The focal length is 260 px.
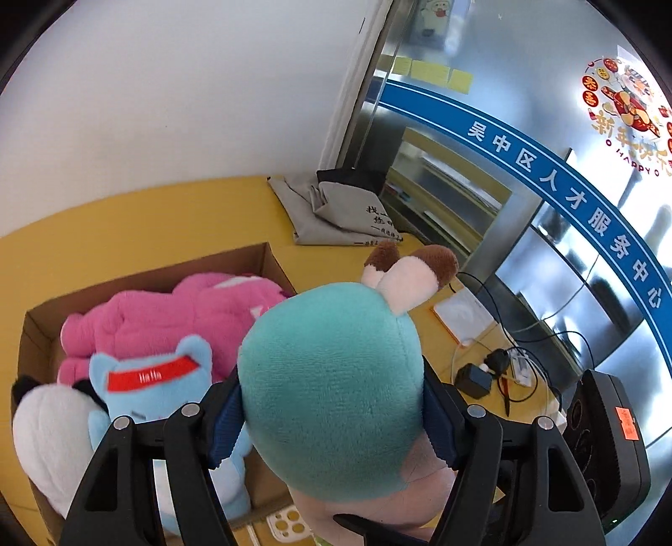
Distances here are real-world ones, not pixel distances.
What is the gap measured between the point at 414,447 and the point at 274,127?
869 mm

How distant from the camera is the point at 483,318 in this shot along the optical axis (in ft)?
1.882

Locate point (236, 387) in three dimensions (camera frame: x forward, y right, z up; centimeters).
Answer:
(9.7, -3.9, -4.1)

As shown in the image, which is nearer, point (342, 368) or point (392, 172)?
point (342, 368)

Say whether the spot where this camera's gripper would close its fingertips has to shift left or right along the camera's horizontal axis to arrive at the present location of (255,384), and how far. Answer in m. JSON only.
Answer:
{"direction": "left", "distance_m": 0.030}

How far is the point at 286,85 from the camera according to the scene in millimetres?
596

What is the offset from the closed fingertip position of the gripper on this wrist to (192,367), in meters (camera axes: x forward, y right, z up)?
(0.073, -0.126, -0.036)

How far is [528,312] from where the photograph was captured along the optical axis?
1.765 feet

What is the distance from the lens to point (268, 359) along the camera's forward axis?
97 mm

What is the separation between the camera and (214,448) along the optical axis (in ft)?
0.209

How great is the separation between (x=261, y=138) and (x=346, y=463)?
857 mm

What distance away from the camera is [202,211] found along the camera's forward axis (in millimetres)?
568

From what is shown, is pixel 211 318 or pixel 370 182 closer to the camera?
pixel 211 318

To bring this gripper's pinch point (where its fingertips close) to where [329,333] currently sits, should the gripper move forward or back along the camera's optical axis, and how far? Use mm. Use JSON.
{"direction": "back", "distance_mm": 33}

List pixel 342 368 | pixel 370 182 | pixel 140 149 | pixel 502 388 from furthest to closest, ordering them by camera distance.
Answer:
pixel 370 182, pixel 140 149, pixel 502 388, pixel 342 368

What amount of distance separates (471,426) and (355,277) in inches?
19.31

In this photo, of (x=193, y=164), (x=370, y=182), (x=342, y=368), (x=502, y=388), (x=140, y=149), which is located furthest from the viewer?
(x=370, y=182)

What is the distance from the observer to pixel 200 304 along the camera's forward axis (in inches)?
10.68

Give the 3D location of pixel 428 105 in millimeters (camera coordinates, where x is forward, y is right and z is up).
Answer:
(601, 295, 565)

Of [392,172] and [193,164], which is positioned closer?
[193,164]

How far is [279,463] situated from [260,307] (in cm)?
19.4

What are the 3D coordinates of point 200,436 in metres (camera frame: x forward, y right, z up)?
(0.067, -0.043, -0.048)

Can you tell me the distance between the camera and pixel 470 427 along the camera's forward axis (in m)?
0.067

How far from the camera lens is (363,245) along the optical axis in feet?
2.120

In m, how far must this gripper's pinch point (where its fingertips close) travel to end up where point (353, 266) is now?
0.453

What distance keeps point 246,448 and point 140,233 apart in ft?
1.660

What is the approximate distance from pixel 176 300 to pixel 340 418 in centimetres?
26.4
